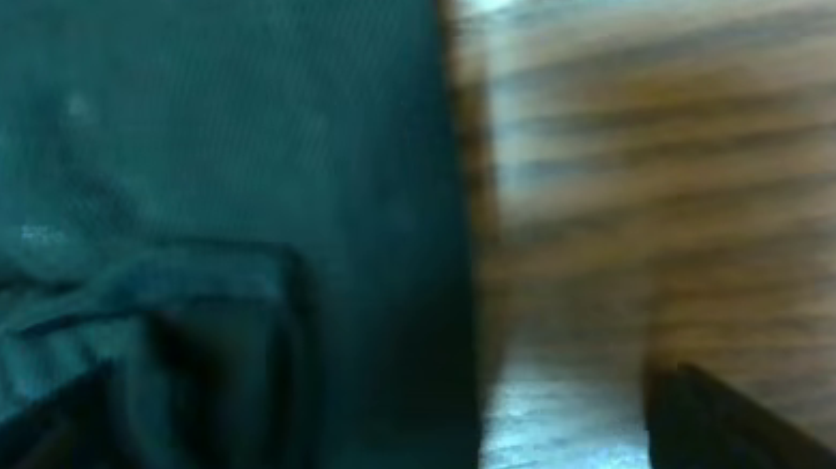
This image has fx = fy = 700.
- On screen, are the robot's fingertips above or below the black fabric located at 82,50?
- below
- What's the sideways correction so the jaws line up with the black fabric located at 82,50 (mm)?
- 47 mm to the left
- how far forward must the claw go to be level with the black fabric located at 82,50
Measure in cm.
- about 2.9 cm
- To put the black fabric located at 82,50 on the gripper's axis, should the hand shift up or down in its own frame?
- up
